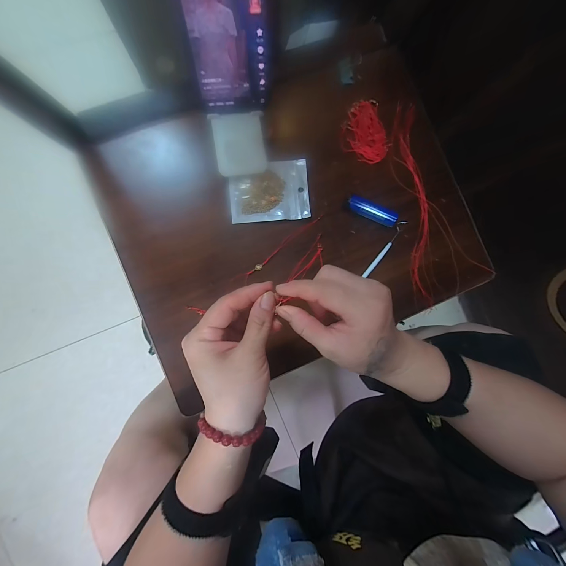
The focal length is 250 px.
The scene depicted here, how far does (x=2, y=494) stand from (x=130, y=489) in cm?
81.1

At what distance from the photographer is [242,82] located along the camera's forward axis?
0.28 m

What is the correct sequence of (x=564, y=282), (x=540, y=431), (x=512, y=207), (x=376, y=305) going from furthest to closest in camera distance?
1. (x=512, y=207)
2. (x=564, y=282)
3. (x=540, y=431)
4. (x=376, y=305)

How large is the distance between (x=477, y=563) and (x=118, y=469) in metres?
0.33

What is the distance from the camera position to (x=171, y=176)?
34.9cm

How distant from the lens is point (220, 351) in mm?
211

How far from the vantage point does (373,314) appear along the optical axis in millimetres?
197

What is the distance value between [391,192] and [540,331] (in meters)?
0.50

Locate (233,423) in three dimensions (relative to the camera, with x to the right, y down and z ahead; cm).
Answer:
(-3.9, 11.1, 20.1)

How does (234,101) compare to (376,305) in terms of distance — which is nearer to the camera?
(376,305)

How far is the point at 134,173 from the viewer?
1.094 feet

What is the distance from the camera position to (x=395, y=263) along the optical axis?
360 mm

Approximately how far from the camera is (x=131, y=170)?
0.33 meters

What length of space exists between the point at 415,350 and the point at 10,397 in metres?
0.99

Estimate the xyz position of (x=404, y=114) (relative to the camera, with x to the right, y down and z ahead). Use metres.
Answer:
(0.176, -0.245, 0.369)

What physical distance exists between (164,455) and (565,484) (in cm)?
37.7

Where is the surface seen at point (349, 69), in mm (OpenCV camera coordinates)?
(93, -301, 358)

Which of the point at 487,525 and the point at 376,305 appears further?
the point at 487,525

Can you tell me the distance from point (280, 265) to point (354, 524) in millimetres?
364

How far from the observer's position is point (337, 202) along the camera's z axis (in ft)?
1.18

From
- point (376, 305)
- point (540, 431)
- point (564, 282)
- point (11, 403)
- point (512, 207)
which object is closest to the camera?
point (376, 305)

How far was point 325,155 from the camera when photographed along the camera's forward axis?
0.36 metres

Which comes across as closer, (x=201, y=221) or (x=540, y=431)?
(x=540, y=431)
